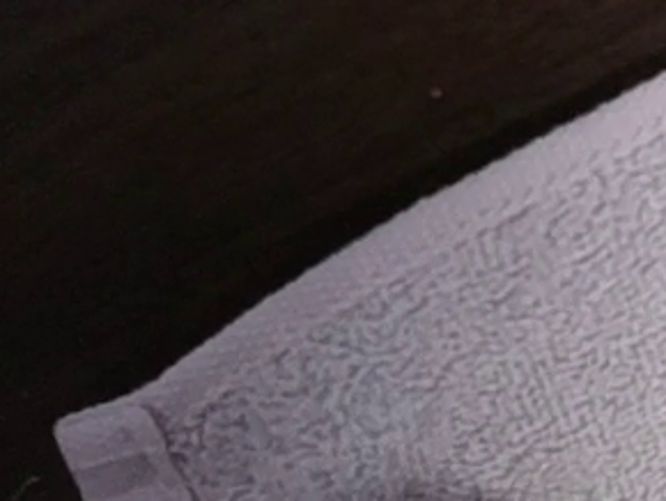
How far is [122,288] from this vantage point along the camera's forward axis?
0.10 meters

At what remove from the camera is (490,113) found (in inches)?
3.73

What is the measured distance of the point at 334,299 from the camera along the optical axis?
98 millimetres

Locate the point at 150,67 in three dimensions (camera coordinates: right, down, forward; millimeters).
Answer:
(-25, -23, 98)

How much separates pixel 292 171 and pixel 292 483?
0.136ft

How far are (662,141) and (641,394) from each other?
0.03 meters

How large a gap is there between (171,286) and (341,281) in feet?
0.07

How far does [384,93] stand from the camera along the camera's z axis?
9.6 cm

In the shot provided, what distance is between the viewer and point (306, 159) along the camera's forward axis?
0.10 meters

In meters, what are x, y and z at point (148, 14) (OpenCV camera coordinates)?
(-0.025, -0.030, 0.098)

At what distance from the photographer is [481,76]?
9.4 cm

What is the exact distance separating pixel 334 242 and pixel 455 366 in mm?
22

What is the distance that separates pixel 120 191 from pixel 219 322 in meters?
0.02

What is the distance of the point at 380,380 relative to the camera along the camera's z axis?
9.9 cm

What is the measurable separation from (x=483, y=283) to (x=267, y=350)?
0.095ft

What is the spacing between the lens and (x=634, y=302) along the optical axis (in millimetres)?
94

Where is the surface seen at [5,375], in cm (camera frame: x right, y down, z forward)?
(-4.7, 1.8, 10.4)

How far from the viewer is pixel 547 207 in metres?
0.10
